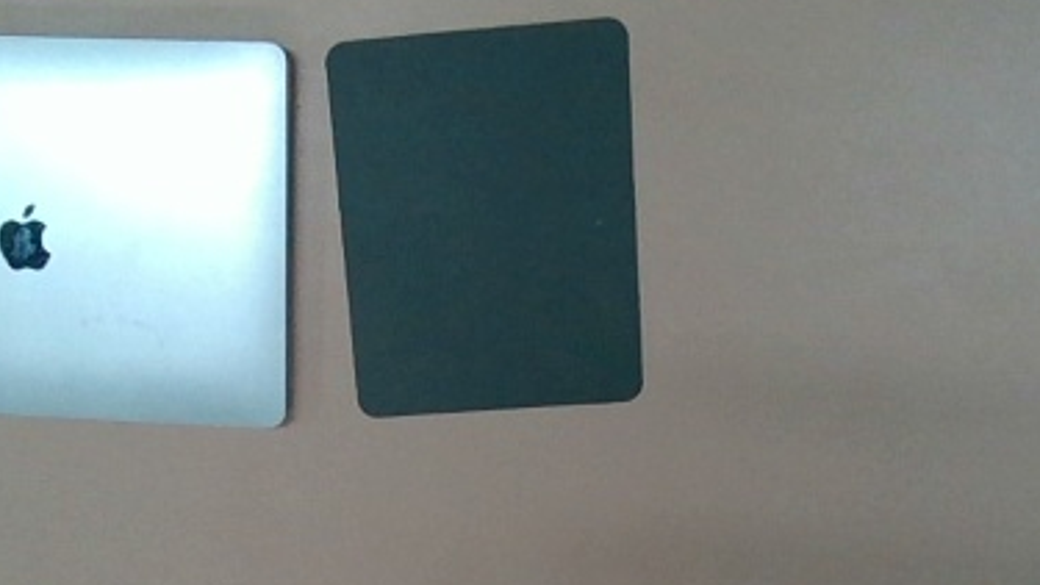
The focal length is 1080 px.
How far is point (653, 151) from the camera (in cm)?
58.5
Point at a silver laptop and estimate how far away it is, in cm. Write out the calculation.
Position in the image: (23, 225)
Edges: (14, 414), (23, 37)
Size in the image = √((23 - 14)² + (414 - 37)²) = 377 px
Real size ≈ 21.1 cm
Distance from the camera = focal length · real size / size in the image = 1080 · 21.1 / 377 = 60.4 cm
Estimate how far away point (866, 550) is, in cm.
62.8
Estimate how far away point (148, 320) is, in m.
0.612
